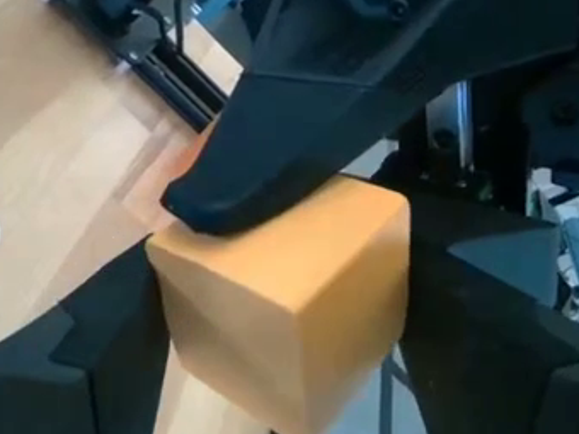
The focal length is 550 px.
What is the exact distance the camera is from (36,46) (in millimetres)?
503

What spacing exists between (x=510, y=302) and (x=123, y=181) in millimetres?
474

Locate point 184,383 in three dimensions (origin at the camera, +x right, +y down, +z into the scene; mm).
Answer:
(-89, 139, 463)

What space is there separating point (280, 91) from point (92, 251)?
387 millimetres

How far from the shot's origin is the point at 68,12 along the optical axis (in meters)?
0.555

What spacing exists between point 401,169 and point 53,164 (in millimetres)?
385

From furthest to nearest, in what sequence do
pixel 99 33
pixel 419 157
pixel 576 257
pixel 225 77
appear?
pixel 576 257, pixel 225 77, pixel 99 33, pixel 419 157

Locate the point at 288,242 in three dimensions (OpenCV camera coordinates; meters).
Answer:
(0.000, 0.004, 0.088)

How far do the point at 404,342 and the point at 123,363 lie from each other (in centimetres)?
5.1

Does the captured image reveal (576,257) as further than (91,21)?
Yes

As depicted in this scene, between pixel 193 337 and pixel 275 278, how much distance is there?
0.022 meters

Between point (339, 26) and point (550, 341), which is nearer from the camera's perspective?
point (550, 341)

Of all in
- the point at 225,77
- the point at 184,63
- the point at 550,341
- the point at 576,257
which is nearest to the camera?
the point at 550,341

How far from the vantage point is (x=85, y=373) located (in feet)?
0.200

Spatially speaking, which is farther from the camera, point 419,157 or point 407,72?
point 419,157

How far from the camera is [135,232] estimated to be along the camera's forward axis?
49.8cm

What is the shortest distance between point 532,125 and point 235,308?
10.2cm

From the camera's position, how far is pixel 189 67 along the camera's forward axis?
2.168ft

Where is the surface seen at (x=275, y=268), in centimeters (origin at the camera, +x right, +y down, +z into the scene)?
(-0.2, 0.8, 8.4)

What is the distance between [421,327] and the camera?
0.095 metres

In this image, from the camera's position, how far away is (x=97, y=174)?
1.618 feet

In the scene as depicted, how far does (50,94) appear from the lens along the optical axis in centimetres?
49.0

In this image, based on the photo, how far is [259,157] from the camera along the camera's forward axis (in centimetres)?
9.3
